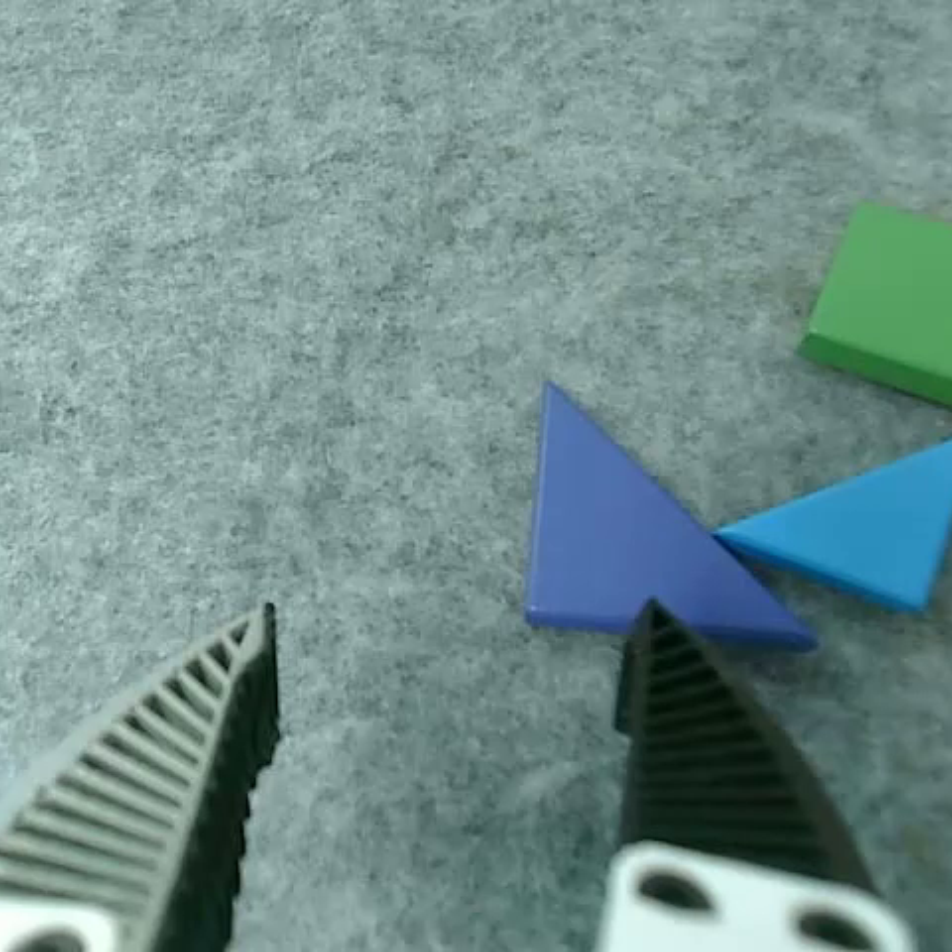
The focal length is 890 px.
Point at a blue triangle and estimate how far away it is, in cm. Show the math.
Position in the image: (869, 534)
Opposite edges: (849, 480), (899, 608)
Apparent size = √((899 − 849)² + (608 − 480)²) = 137 px
Actual size ≈ 2.0 cm
Distance = focal length × actual size ÷ apparent size = 890 × 2.0 ÷ 137 = 13.0 cm
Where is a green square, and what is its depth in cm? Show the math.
Position in the image: (913, 306)
Opposite edges: (897, 388), (951, 226)
Apparent size = √((951 − 897)² + (388 − 226)²) = 171 px
Actual size ≈ 2.7 cm
Distance = focal length × actual size ÷ apparent size = 890 × 2.7 ÷ 171 = 14.1 cm
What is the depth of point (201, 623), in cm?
15.9
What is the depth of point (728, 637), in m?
0.136
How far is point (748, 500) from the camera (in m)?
0.154
